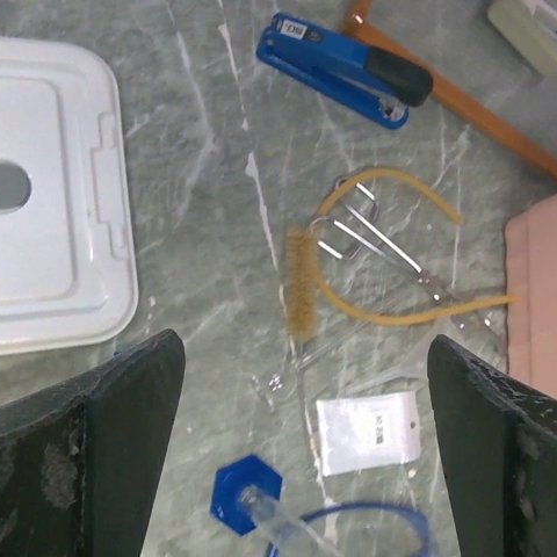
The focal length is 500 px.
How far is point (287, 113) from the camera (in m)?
0.436
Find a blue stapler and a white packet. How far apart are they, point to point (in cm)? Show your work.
Blue stapler: at (355, 72), depth ≈ 42.2 cm
White packet: at (368, 426), depth ≈ 42.2 cm
Difference in the image plane ≈ 29.9 cm
Depth difference = 42.2 − 42.2 = 0.0 cm
Total distance = √(difference in the image plane² + depth difference²) = √(29.9² + 0.0²) = 29.9 cm
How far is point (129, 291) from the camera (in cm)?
35.0
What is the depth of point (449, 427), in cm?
12.2
